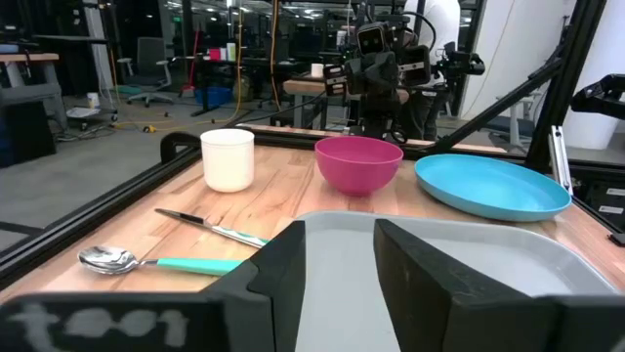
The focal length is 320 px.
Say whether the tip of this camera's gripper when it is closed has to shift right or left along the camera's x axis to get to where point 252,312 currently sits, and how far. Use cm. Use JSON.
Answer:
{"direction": "left", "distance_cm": 1.8}

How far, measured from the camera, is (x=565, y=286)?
35.1cm

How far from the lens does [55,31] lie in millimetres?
3742

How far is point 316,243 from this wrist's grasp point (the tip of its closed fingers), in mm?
299

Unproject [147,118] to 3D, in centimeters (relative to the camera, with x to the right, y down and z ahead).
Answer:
(-205.1, -74.2, 386.8)

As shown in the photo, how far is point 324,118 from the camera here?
2794 millimetres

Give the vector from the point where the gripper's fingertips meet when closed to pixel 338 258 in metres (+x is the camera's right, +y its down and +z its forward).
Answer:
(0.018, 0.075, 0.267)

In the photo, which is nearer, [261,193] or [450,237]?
[450,237]

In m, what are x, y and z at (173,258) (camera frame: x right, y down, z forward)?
(-0.154, 0.086, 0.342)

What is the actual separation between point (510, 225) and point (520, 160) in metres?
0.306

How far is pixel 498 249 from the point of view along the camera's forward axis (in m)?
0.410

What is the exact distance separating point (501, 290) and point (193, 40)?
187.12 inches

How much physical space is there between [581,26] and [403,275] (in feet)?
2.401

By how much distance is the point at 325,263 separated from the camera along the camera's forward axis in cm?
36.5

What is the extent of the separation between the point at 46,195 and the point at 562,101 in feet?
9.079

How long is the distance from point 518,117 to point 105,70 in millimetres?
4988

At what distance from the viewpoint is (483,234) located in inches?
16.55

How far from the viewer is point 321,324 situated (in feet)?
0.945

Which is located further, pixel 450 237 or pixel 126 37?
pixel 126 37

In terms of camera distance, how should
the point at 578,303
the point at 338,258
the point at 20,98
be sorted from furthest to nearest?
the point at 20,98 > the point at 338,258 > the point at 578,303

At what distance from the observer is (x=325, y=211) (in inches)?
17.16

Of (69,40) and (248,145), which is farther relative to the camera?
(69,40)

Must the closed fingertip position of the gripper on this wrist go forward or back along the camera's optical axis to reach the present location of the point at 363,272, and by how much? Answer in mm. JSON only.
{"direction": "forward", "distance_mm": 248}

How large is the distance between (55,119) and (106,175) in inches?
52.05

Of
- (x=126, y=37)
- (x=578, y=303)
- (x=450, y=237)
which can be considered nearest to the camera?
(x=578, y=303)

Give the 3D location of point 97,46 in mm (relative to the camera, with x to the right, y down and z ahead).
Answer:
(-2798, -1706, 4024)

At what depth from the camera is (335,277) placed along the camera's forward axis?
0.346 meters
